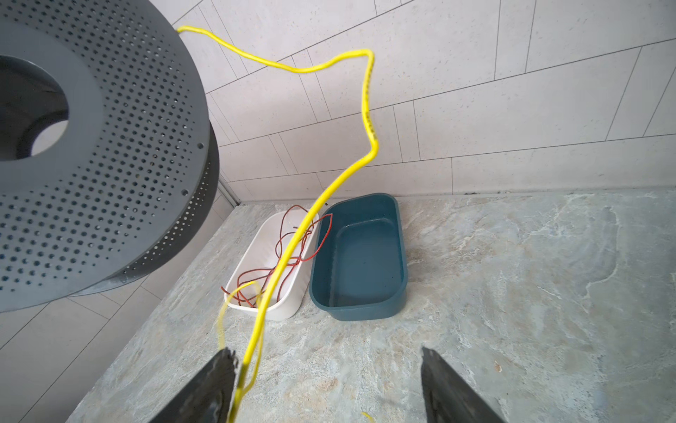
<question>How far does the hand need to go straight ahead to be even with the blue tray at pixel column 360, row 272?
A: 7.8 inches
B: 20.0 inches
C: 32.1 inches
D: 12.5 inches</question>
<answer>D: 12.5 inches</answer>
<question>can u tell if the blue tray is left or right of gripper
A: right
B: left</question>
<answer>A: right</answer>
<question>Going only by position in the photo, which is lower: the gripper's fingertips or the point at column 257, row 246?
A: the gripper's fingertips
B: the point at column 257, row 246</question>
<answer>A: the gripper's fingertips</answer>
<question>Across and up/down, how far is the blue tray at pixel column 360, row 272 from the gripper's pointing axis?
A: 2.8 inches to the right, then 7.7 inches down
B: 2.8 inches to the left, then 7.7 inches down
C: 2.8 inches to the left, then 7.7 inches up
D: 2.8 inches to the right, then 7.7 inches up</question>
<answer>A: 2.8 inches to the right, then 7.7 inches down</answer>
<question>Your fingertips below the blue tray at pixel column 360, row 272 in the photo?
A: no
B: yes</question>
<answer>B: yes</answer>
